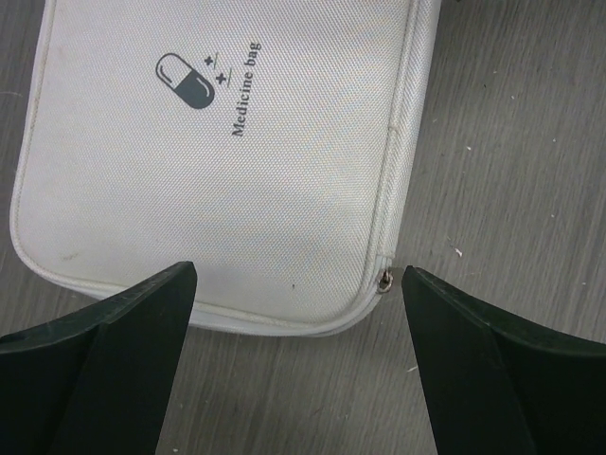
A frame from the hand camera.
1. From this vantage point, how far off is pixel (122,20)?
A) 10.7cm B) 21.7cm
B
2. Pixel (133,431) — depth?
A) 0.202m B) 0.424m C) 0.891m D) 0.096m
D
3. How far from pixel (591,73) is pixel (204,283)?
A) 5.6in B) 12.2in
B
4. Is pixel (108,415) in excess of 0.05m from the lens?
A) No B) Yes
B
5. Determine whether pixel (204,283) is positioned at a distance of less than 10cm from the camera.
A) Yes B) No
B
